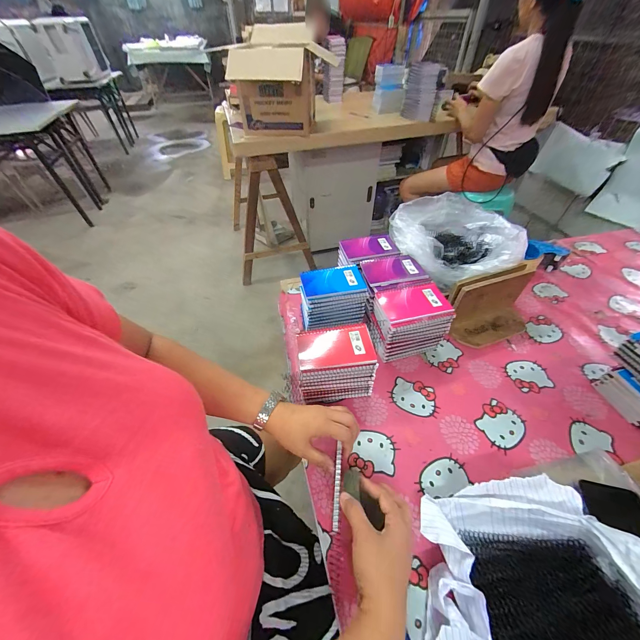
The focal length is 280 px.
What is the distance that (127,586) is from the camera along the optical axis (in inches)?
6.14

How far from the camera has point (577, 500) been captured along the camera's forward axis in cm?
36.0

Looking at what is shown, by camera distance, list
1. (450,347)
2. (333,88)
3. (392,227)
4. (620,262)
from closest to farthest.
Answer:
1. (450,347)
2. (392,227)
3. (620,262)
4. (333,88)

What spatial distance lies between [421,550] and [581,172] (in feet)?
6.190

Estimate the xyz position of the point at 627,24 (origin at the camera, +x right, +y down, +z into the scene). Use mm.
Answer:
(1361, -1309, 1217)

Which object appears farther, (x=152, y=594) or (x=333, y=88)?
(x=333, y=88)

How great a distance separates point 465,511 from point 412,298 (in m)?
0.360

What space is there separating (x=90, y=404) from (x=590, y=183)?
6.775 feet

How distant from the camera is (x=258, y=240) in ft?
6.958

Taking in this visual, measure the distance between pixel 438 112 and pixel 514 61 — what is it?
1.443 feet

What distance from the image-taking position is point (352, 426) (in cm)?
40.0

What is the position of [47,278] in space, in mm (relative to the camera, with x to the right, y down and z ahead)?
(-229, -34, 231)

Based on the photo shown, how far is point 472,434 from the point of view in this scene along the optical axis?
0.488m

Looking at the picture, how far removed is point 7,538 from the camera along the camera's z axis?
0.434 ft

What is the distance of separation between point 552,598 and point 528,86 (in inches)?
61.76

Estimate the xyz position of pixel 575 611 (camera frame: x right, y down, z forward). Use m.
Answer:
(0.290, 0.330, 0.312)

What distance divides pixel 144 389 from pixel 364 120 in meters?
1.686

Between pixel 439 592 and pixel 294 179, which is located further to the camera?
pixel 294 179

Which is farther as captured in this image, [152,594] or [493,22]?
[493,22]

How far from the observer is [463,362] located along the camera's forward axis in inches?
22.95

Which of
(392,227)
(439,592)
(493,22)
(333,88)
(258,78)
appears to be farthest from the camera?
(493,22)

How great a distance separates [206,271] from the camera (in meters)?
1.964

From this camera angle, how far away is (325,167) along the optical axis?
5.310ft
